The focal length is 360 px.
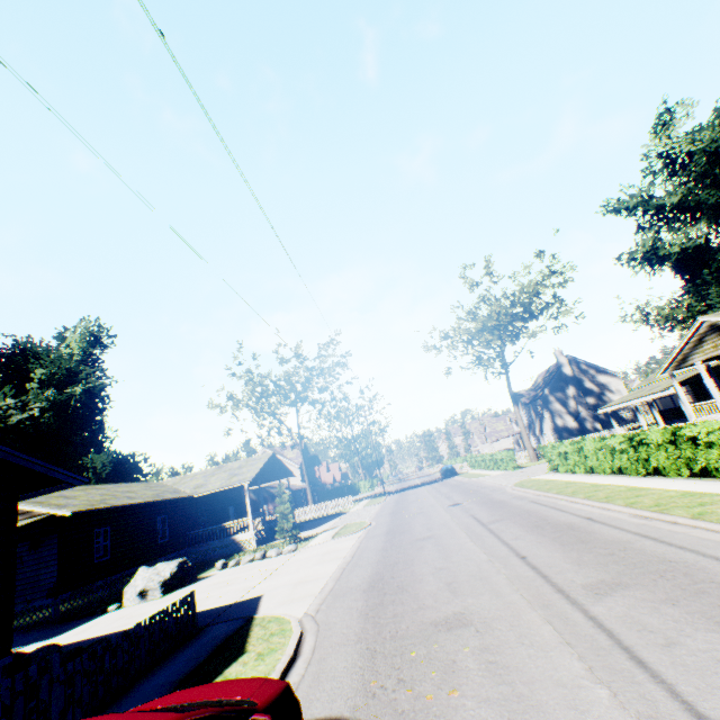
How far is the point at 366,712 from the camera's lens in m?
4.59

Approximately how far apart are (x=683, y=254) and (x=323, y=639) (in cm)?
6395

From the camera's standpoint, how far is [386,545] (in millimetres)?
14570

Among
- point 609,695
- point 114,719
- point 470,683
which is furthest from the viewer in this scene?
point 470,683

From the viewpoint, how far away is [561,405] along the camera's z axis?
4612 cm

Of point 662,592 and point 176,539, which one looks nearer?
point 662,592

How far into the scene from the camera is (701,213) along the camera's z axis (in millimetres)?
46594

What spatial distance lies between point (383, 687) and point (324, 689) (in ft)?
3.23

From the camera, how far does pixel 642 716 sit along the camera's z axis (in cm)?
348

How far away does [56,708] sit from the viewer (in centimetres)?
568

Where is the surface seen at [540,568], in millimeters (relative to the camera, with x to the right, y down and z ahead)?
(3954, 4570, 7883)

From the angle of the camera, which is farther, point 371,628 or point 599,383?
point 599,383

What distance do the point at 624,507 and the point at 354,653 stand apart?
29.9 feet

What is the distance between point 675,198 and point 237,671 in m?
64.0

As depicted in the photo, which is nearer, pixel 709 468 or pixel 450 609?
pixel 450 609

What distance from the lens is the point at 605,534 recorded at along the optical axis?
9.05 meters

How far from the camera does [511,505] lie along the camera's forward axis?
1631 cm

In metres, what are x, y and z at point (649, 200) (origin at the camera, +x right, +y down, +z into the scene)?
(42.57, -23.39, 52.91)

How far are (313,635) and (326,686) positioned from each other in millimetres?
2194

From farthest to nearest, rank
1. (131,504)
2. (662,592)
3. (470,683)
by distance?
(131,504)
(662,592)
(470,683)

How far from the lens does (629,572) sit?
21.8 ft

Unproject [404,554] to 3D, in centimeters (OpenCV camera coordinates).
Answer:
(152, 662, 1228)

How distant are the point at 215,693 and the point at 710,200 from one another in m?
59.3
